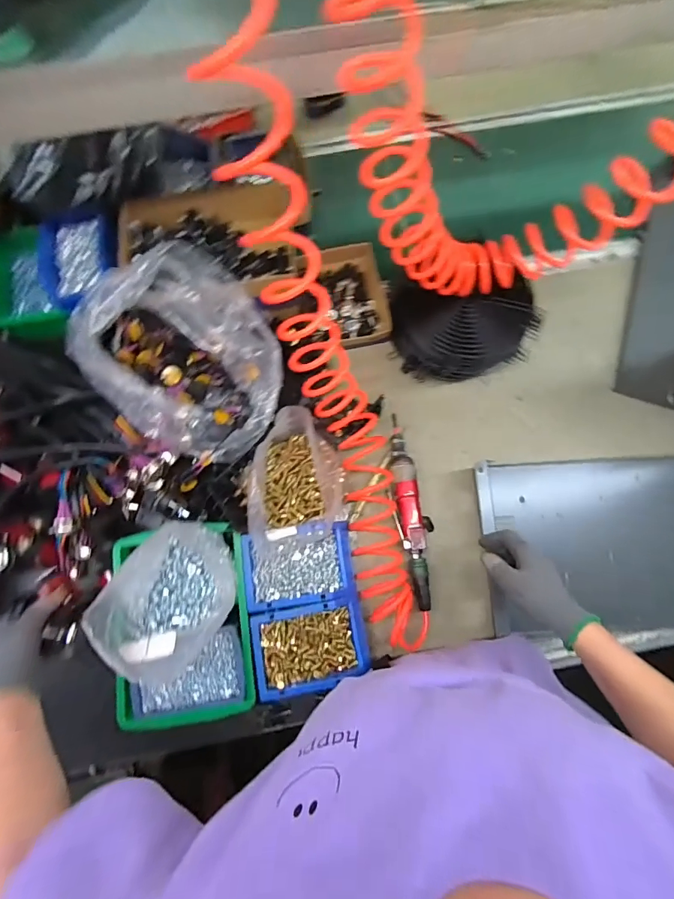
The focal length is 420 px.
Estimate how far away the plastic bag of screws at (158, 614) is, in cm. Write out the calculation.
Endpoints: (220, 533), (111, 670)
True span ≈ 22.7 cm
Span in the image = √((220 − 111)² + (670 − 533)²) = 175 px
Depth = focal length × true span / span in the image = 420 × 22.7 / 175 = 54.5 cm
